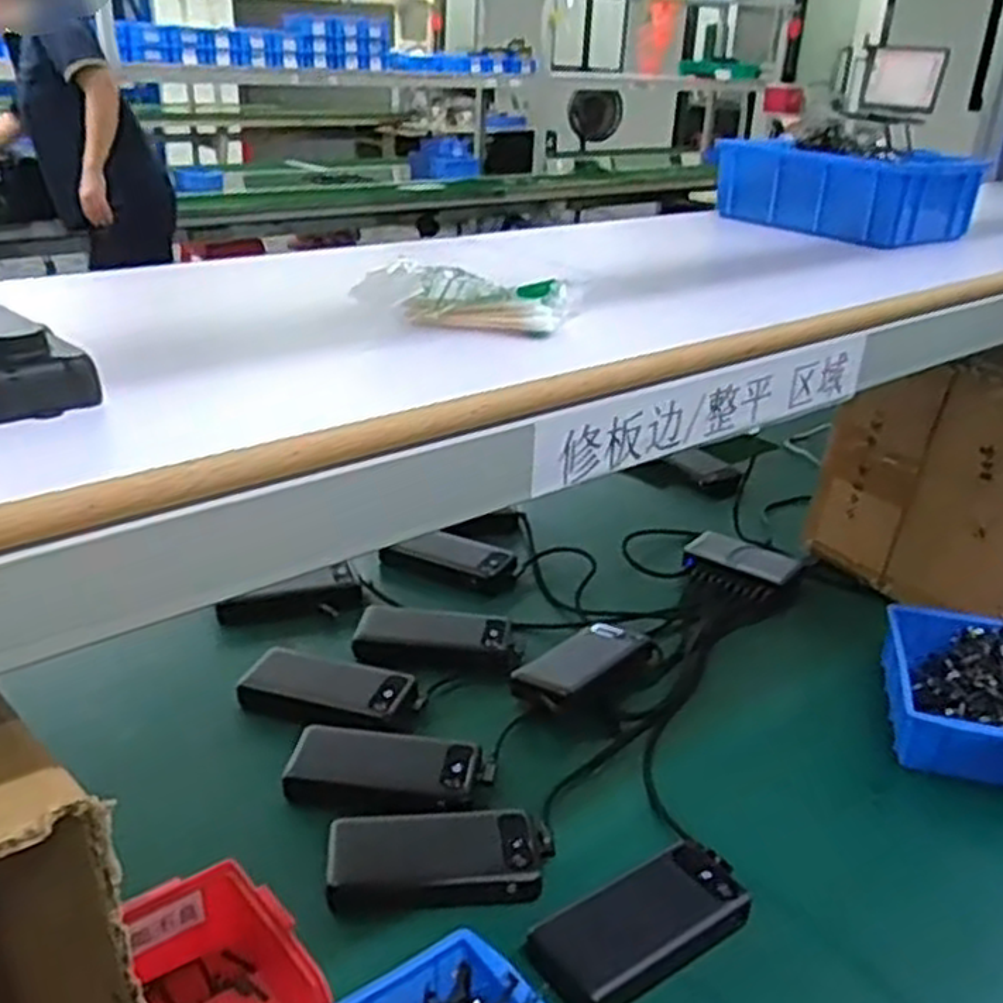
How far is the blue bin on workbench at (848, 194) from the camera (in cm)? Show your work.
Edge pixels: (716, 182), (976, 205)
Real size: about 23.6 cm
Size in pixels = sqrt((976 - 716)^2 + (205 - 182)^2) = 261 px
Focal length: about 960 px
Distance from the camera = focal length * real size / size in pixels = 960 * 23.6 / 261 = 86.8 cm
